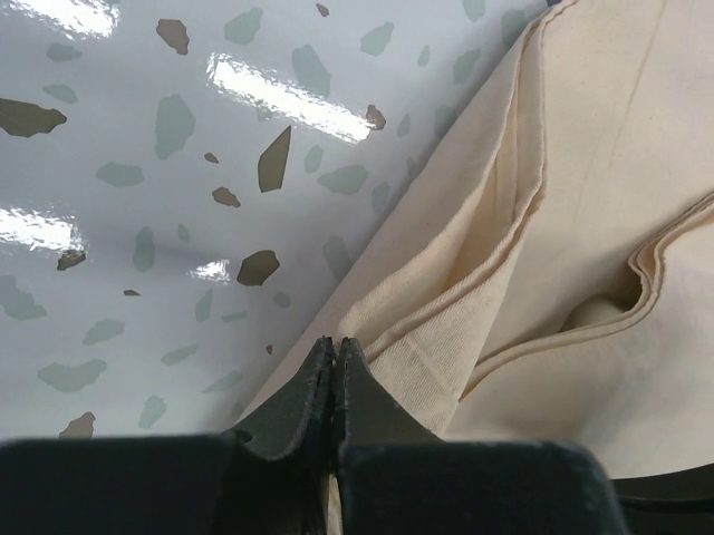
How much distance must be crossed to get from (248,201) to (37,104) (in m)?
0.07

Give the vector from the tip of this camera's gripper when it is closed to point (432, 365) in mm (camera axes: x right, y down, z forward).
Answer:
(34, 11, 18)

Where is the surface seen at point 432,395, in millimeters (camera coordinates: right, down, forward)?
(26, 48, 167)

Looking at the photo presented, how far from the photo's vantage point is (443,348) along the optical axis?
167mm

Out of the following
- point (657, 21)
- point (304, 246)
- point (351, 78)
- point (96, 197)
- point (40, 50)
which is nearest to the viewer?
point (40, 50)

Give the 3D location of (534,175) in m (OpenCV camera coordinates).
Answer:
(0.072, -0.040, 0.183)

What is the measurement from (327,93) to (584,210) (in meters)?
0.17

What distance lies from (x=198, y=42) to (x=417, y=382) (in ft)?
0.46

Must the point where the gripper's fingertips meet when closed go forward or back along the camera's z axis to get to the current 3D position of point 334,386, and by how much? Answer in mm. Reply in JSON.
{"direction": "back", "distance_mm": 47}

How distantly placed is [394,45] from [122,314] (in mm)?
150

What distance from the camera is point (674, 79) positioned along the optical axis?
0.765 ft

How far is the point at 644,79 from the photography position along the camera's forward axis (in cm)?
22.4

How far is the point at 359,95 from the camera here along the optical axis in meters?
0.17

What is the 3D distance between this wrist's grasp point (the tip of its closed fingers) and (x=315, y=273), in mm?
56

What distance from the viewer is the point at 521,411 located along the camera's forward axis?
0.27 m

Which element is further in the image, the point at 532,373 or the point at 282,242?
the point at 532,373

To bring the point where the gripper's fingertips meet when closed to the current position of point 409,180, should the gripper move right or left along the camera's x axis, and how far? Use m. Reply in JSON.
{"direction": "right", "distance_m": 0.029}

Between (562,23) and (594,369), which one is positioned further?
(594,369)

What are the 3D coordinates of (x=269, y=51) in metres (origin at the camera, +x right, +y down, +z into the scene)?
(-0.034, -0.078, 0.153)

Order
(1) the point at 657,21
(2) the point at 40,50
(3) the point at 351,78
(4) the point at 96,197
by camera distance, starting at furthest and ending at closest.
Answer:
(1) the point at 657,21
(3) the point at 351,78
(4) the point at 96,197
(2) the point at 40,50

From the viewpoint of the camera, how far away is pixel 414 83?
0.594 ft

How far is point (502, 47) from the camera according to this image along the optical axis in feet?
0.63

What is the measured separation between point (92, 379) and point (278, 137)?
122 millimetres

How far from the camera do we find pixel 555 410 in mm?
258

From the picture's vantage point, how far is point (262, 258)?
0.18m

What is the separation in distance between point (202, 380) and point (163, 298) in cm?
4.5

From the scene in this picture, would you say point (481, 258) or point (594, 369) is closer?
point (481, 258)
